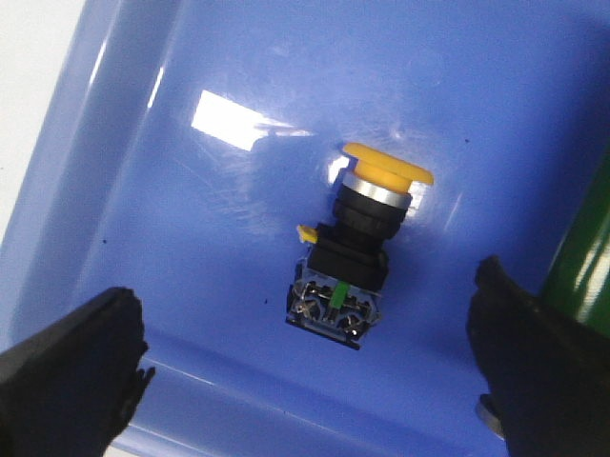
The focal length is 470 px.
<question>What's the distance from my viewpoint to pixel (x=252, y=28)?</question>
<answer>~20.4 centimetres</answer>
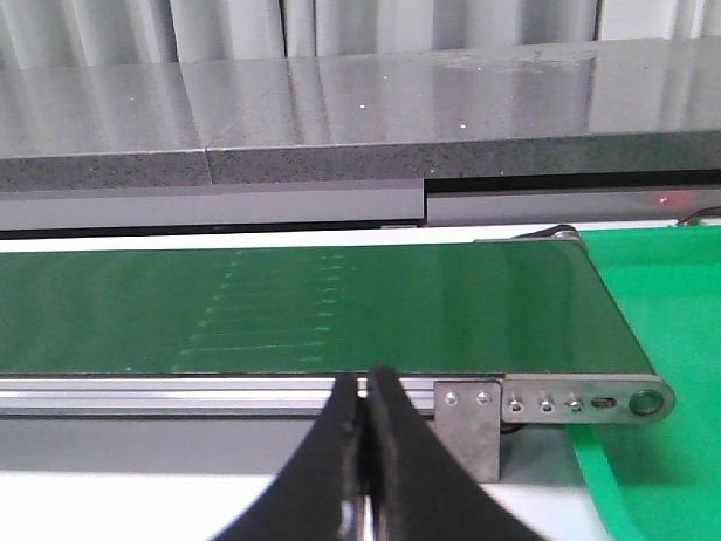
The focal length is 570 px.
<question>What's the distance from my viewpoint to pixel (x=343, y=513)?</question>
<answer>~6.9 centimetres</answer>
